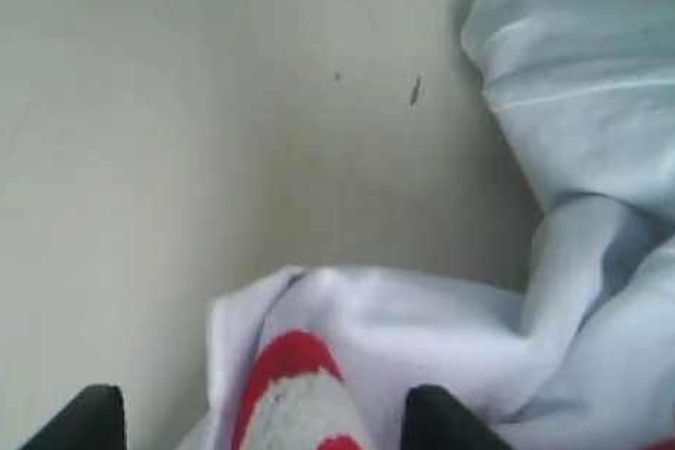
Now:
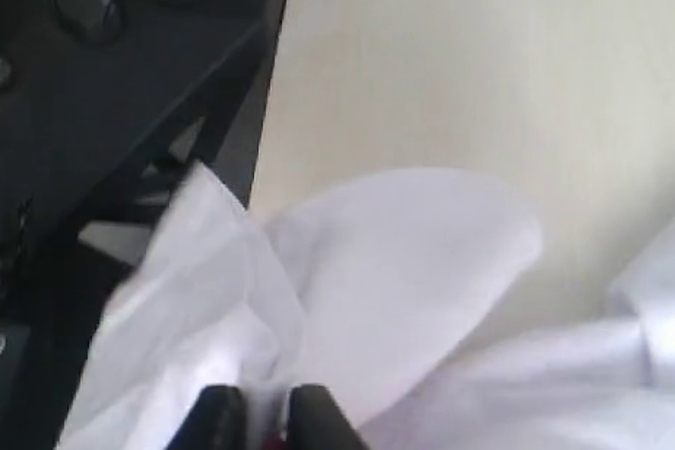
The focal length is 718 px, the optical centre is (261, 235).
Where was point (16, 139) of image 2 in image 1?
out of view
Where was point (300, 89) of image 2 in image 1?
out of view
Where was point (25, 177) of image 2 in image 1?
out of view
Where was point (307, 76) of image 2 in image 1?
out of view
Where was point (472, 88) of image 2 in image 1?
out of view
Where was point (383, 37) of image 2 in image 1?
out of view
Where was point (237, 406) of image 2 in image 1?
on the gripper
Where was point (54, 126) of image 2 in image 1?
out of view
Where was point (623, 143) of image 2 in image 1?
out of view
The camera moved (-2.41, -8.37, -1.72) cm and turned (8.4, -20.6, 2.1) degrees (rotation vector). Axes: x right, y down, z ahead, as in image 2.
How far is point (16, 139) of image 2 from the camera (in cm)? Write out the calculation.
In image 1: out of view, so can't triangulate
Estimated depth ≈ 42.9 cm
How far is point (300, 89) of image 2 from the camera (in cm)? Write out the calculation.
In image 1: out of view, so can't triangulate
Estimated depth ≈ 39.9 cm
